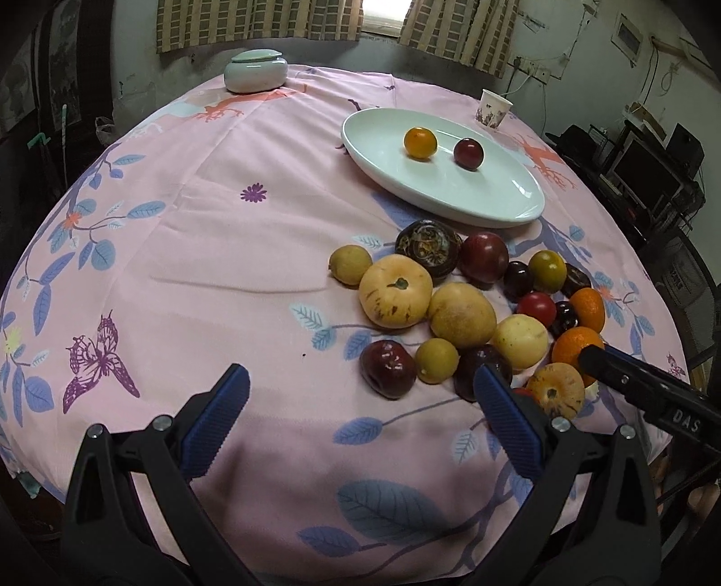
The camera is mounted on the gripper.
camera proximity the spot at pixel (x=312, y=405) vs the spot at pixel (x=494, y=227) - The spot at pixel (x=312, y=405)
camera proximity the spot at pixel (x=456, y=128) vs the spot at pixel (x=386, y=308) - The spot at pixel (x=386, y=308)
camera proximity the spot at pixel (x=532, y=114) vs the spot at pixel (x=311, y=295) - The spot at pixel (x=311, y=295)
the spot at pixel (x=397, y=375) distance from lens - 13.0 cm
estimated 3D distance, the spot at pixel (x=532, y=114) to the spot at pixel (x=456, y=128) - 115.4 cm
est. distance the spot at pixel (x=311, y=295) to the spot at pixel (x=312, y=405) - 7.1 cm
